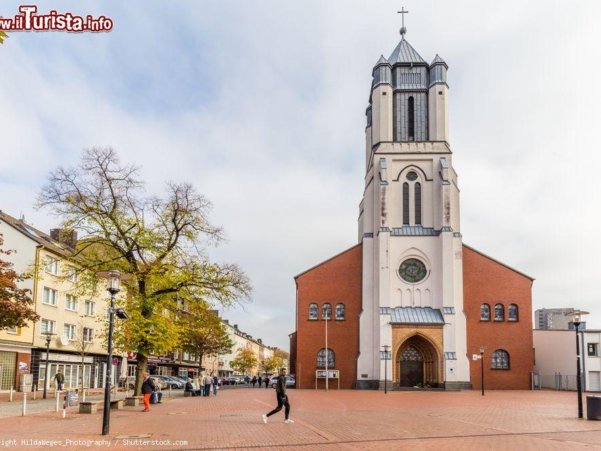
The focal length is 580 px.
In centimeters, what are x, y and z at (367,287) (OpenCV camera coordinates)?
(584, 542, 5045)

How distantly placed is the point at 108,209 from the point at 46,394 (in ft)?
47.8

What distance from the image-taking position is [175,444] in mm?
13162

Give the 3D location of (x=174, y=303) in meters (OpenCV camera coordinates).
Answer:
(-6.37, 3.92, 29.40)

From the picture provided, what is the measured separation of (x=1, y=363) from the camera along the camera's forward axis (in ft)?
120

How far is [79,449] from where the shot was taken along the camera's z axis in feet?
40.3

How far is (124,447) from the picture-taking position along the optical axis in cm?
1267

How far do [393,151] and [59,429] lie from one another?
41.6 meters

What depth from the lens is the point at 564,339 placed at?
165ft

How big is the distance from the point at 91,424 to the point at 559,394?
109 ft

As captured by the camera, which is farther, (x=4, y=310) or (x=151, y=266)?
(x=151, y=266)

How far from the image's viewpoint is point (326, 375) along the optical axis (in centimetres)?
4794

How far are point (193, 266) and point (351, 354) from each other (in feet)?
82.3

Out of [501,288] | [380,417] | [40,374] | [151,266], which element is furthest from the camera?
[501,288]

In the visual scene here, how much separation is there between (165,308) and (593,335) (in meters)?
36.5

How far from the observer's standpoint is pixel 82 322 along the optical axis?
48.6m

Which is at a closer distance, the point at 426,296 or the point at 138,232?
the point at 138,232

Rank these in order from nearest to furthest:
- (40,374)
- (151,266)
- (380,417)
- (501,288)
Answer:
1. (380,417)
2. (151,266)
3. (40,374)
4. (501,288)

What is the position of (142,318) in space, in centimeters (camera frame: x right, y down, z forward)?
(-699, 414, 2591)

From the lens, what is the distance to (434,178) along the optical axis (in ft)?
171

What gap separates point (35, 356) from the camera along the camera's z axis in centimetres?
4095

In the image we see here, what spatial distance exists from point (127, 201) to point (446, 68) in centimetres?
3773

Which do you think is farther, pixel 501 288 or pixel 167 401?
pixel 501 288
